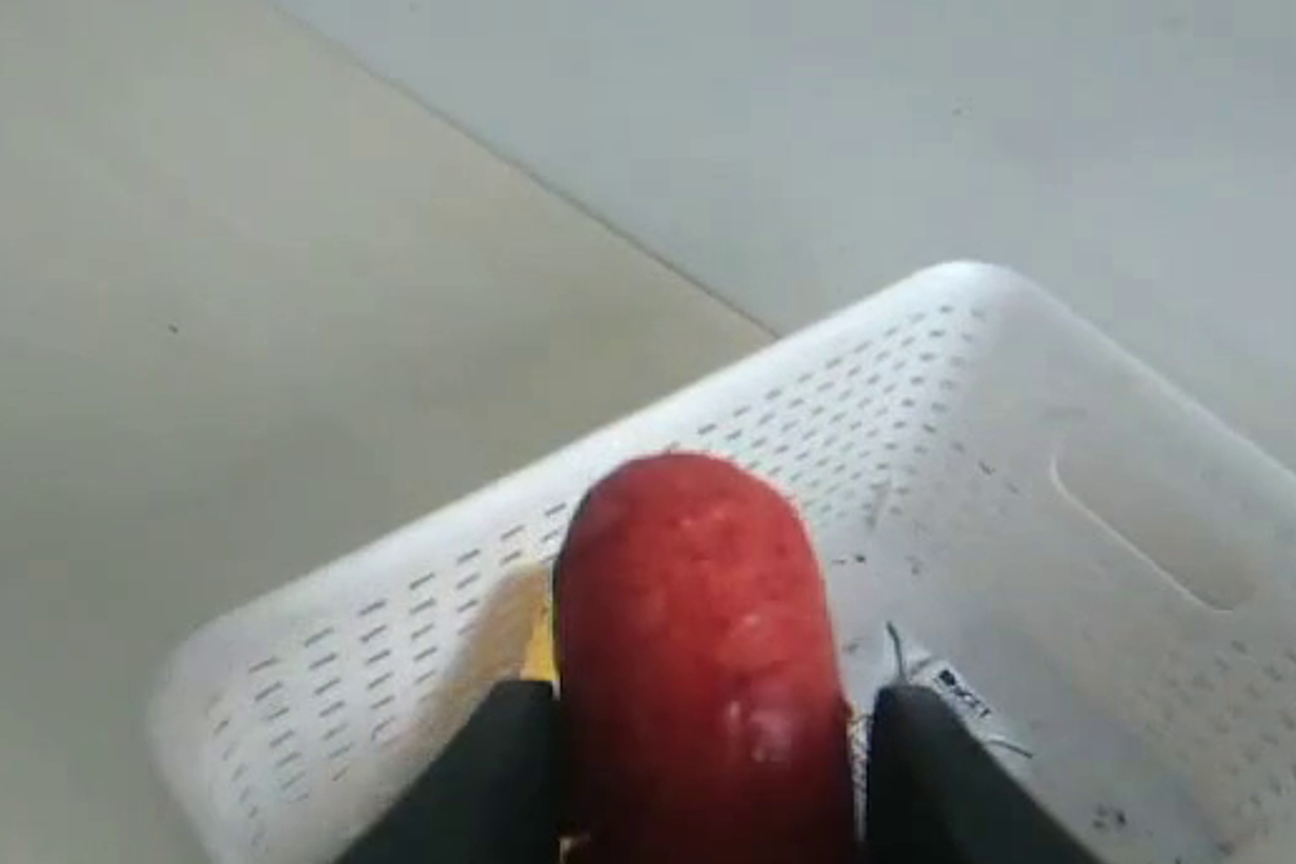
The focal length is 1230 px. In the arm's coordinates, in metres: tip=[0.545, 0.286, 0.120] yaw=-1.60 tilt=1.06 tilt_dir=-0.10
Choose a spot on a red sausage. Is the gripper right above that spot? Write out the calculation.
Red sausage: pixel (709, 681)
Where the gripper would land: (722, 776)
Gap right in the picture ~ -0.005 m
Gap up in the picture ~ -0.002 m
Picture right, in the arm's axes = (cos(yaw), sin(yaw)) = (cos(-1.60), sin(-1.60)) = (-0.029, -1.000)
Picture up, in the arm's axes = (-sin(yaw), cos(yaw)) = (1.000, -0.029)
Move = gap right * picture right + gap up * picture up = -0.005 * (-0.029, -1.000) + (-0.002) * (1.000, -0.029) = (-0.002, 0.005) m
Goal = tip + move = (0.545, 0.286) + (-0.002, 0.005) = (0.543, 0.291) m
Length of the move = sqrt((-0.002)**2 + 0.005**2) = 0.005 m
Lined up (within 0.02 m)? 0.005 < 0.02, so yes
